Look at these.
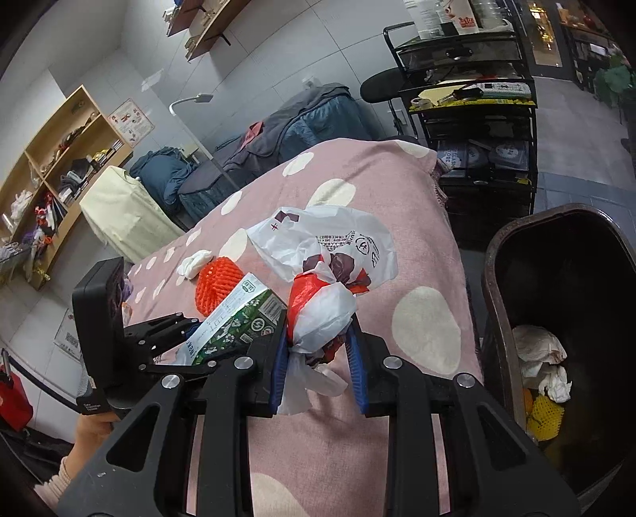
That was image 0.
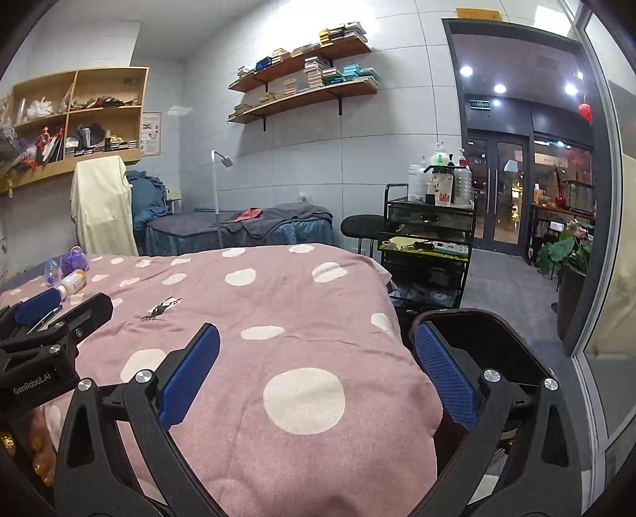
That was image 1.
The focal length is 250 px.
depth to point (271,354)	0.248 m
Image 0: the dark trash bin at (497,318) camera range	0.163 m
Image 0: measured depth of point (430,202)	0.250 m
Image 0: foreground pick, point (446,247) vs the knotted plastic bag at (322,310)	the knotted plastic bag at (322,310)
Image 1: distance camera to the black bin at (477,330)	0.419 m
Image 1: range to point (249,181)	1.961 m
